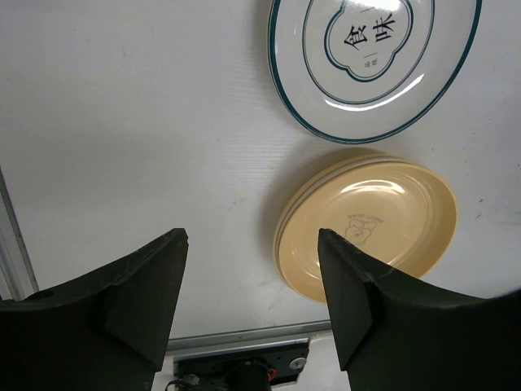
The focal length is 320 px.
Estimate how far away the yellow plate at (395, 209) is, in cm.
34.4
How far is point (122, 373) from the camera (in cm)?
8.4
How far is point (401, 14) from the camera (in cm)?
26.0
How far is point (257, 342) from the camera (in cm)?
46.1
